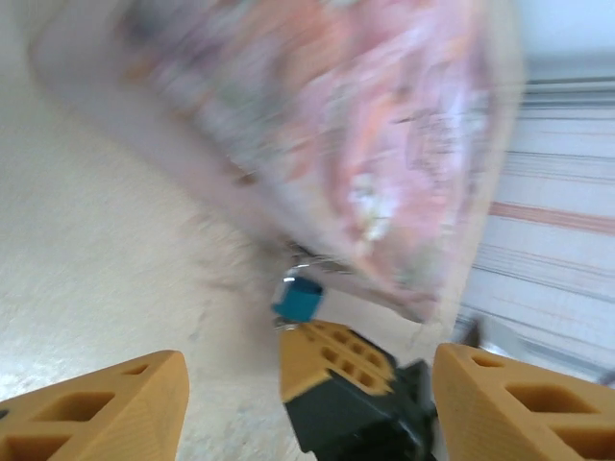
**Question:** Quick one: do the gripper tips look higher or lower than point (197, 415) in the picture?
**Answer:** Higher.

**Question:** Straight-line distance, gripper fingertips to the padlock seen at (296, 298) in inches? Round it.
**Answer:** 4 inches.

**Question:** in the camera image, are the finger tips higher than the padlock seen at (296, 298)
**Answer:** No.

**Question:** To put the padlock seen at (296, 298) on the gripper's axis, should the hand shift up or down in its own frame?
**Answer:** Down.

